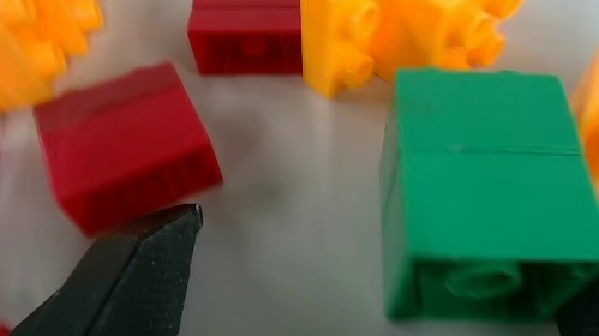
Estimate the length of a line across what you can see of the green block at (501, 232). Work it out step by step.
Physical size ≈ 4.8 cm
Edge pixels: (501, 72), (501, 322)
Size in pixels = 322 - 72 = 250 px
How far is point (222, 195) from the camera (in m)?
0.11
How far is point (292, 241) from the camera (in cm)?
10.1
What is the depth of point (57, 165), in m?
0.09
